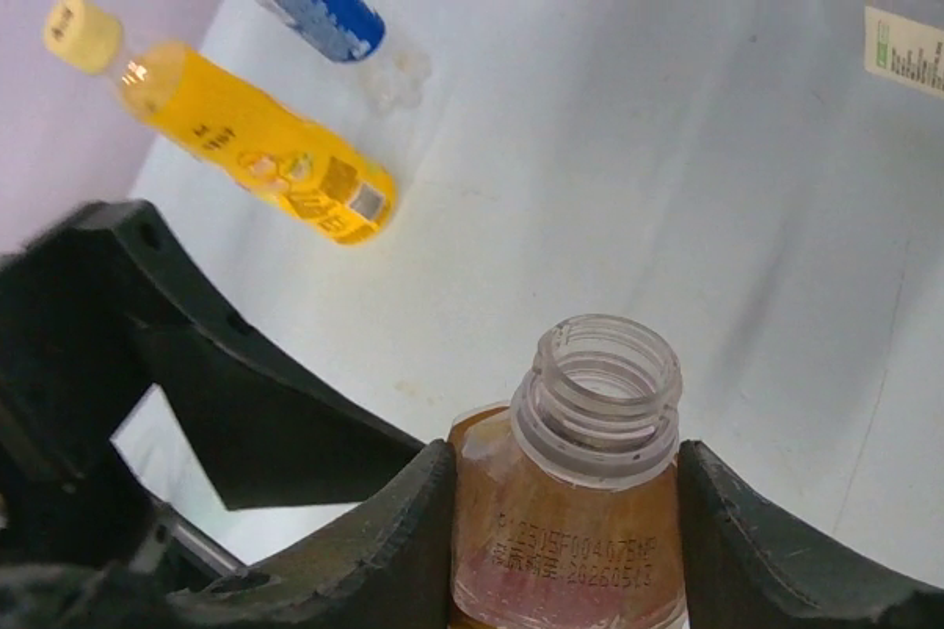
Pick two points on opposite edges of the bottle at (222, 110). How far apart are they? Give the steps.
Actual size ≈ 4.8 cm
Opposite edges: (196, 154), (241, 80)
Size in pixels = √((241 - 196)² + (154 - 80)²) = 87 px
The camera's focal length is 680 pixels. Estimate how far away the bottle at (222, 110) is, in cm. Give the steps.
Depth = focal length × actual size / size in pixels = 680 × 4.8 / 87 = 37.5 cm
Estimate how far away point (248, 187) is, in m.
0.42
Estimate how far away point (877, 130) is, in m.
0.37
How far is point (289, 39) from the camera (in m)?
0.58
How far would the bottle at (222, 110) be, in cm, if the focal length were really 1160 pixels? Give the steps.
Depth = focal length × actual size / size in pixels = 1160 × 4.8 / 87 = 64.0 cm
